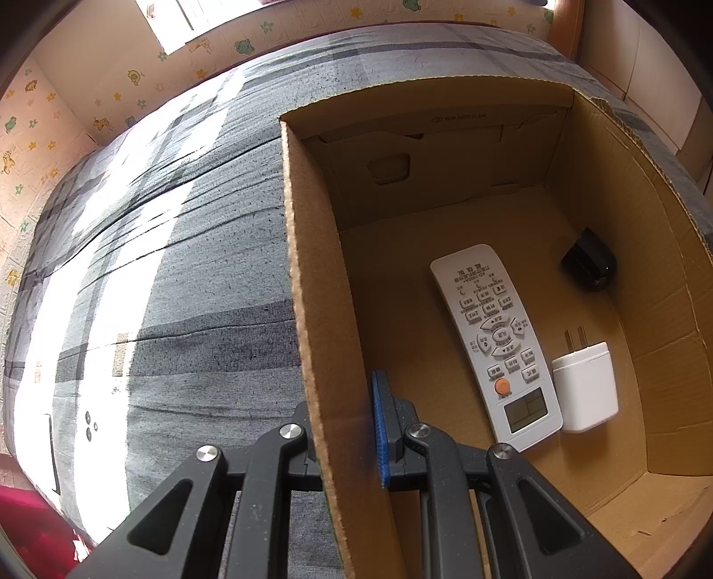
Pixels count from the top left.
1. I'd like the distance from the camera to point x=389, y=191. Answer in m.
It's 0.190 m away.
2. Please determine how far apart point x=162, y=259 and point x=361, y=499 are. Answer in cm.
Just about 32.5 cm.
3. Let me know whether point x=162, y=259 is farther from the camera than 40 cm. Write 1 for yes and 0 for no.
0
